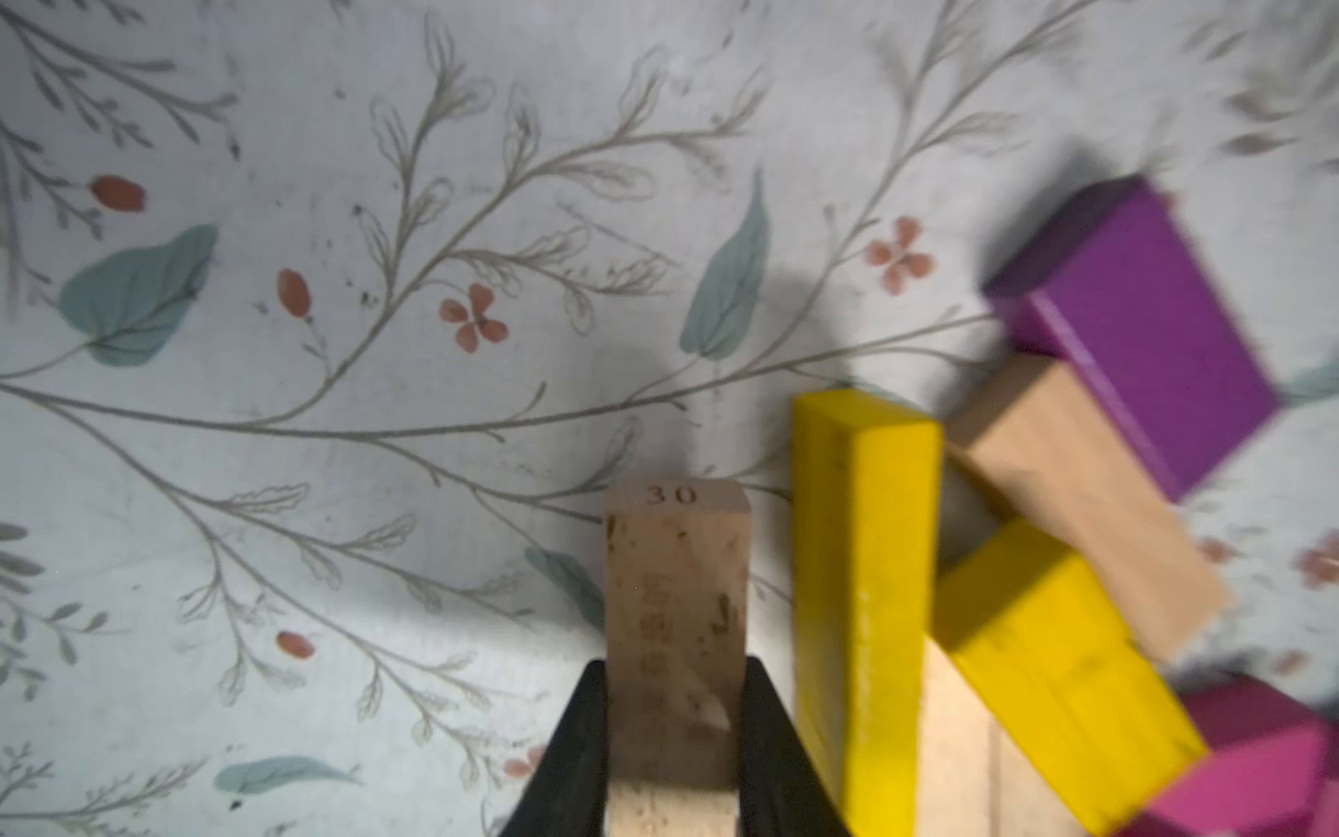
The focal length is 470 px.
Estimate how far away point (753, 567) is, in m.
0.108
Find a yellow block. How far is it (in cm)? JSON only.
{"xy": [1034, 637], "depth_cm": 8.4}
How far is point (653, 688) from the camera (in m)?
0.079
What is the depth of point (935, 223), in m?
0.095
